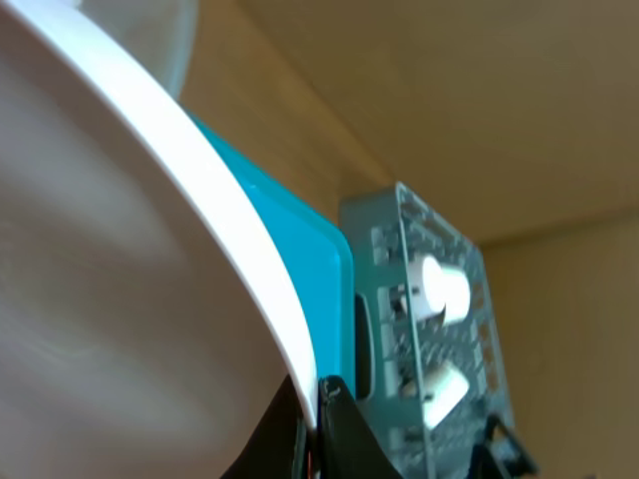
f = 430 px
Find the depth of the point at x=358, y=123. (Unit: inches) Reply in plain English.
Along the camera's viewing axis, the point at x=358, y=123 is 32.3 inches out.
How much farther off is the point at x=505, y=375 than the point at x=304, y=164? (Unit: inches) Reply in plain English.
With the point at x=304, y=164 set to zero depth, the point at x=505, y=375 sits at 16.3 inches.
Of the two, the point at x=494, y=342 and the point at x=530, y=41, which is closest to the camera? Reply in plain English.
Depth-wise, of the point at x=494, y=342 and the point at x=530, y=41, the nearer is the point at x=530, y=41.
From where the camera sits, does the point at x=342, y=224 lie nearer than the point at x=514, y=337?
Yep.
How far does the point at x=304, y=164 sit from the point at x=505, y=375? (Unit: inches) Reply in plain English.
Straight-line distance, the point at x=505, y=375 to the point at x=304, y=164: 30.4 inches.
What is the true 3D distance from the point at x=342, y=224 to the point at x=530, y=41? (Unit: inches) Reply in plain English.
The 3D distance between the point at x=342, y=224 and the point at x=530, y=41 comes to 15.4 inches.
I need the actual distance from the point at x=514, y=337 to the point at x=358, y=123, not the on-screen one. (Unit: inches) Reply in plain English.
The point at x=358, y=123 lies at a distance from the point at x=514, y=337 of about 26.4 inches.
